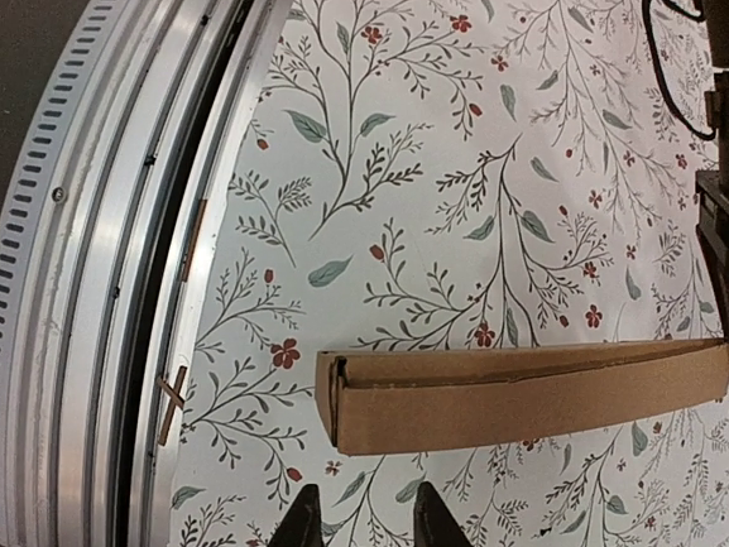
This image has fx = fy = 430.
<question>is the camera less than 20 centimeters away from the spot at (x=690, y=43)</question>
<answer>No.</answer>
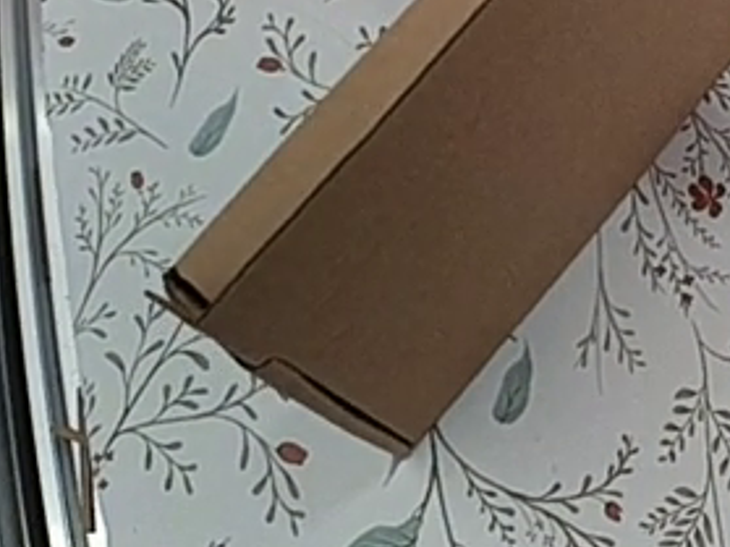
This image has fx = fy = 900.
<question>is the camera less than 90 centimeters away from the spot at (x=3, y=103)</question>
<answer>Yes.</answer>
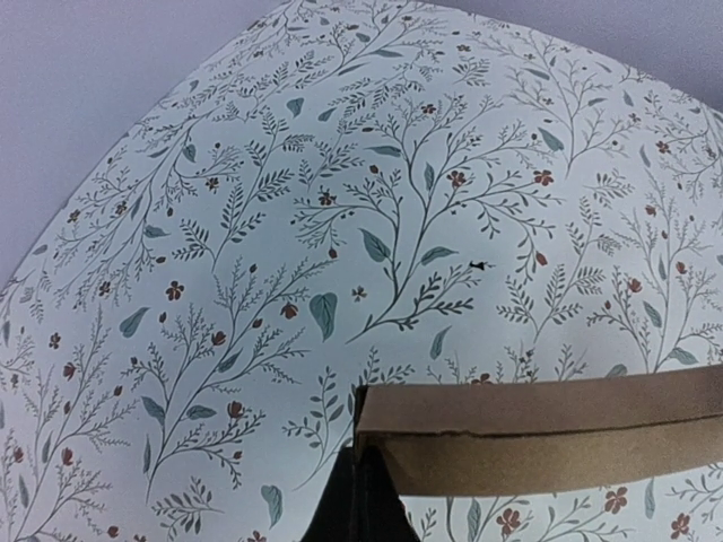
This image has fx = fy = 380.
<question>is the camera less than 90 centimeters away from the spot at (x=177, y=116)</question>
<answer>Yes.</answer>
